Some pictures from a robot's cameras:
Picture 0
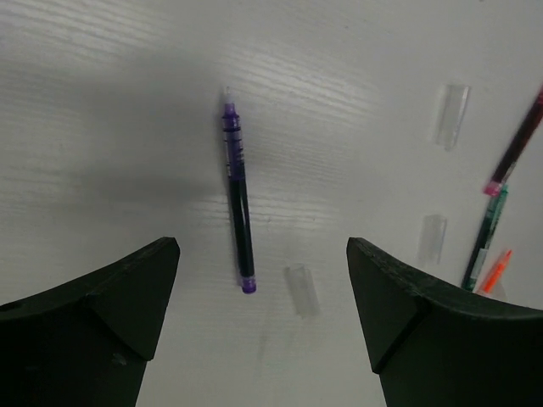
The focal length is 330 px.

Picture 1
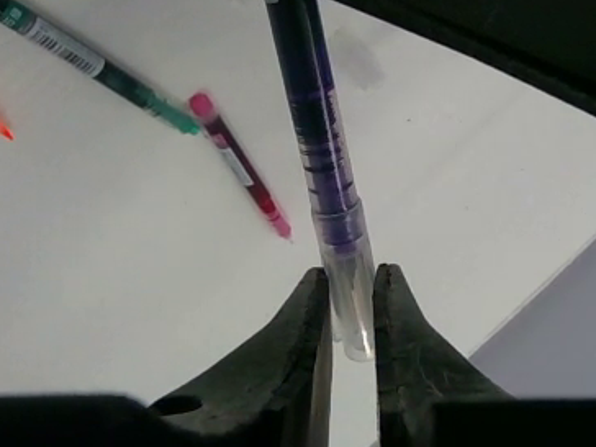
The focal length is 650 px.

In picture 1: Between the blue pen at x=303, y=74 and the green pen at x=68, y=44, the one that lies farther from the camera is the green pen.
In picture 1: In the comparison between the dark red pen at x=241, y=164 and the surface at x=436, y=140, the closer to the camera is the dark red pen at x=241, y=164.
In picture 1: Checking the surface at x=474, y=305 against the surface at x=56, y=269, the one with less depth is the surface at x=56, y=269.
